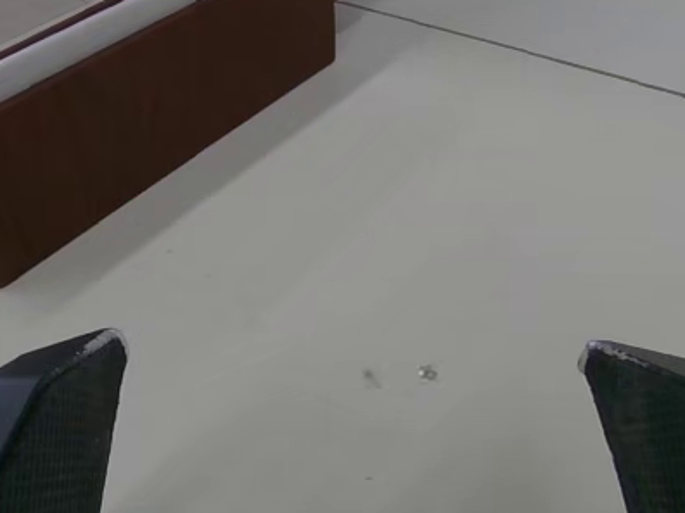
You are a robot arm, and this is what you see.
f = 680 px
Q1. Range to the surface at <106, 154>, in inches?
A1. 8.2 inches

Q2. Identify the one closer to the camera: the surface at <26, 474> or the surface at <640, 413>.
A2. the surface at <26, 474>

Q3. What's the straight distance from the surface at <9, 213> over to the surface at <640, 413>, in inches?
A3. 6.7 inches

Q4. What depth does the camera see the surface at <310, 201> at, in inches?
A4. 8.7 inches

